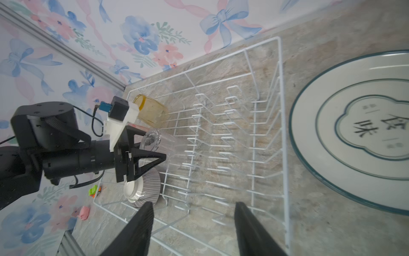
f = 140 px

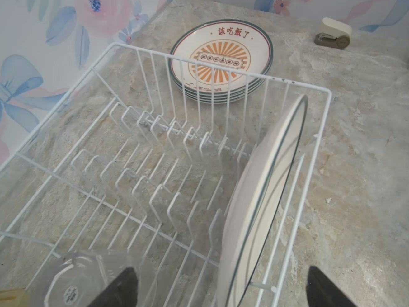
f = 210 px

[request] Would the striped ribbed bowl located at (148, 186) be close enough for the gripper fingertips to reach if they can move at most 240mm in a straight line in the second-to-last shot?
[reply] No.
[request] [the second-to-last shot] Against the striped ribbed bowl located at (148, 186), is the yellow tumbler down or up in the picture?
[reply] Up.
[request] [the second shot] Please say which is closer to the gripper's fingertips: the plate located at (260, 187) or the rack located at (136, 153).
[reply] The plate.
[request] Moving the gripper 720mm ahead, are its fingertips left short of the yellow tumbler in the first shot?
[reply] No.
